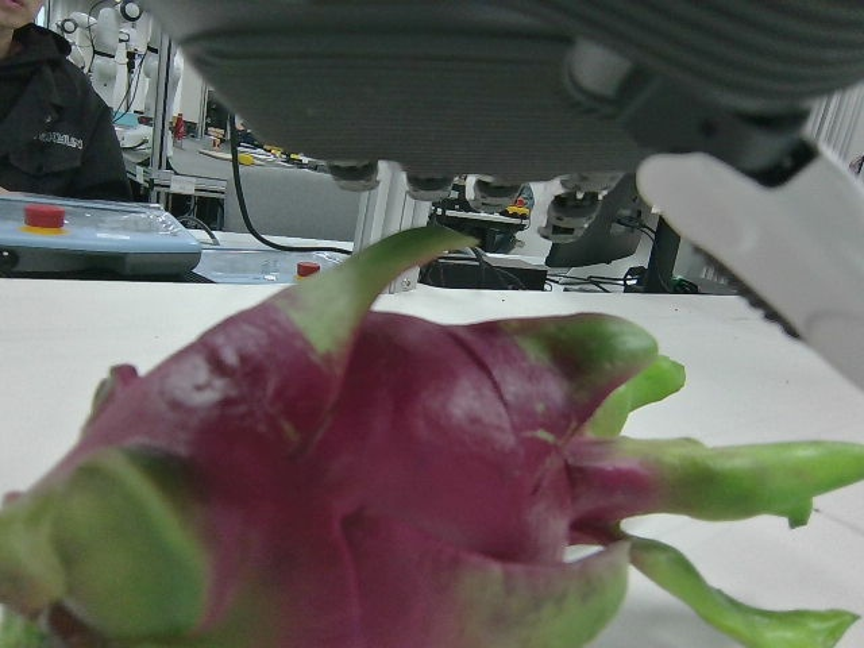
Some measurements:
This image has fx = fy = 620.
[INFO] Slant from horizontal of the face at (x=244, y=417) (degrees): 52
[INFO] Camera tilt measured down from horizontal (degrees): 15
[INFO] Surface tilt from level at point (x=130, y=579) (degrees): 75
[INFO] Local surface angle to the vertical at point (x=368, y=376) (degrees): 49
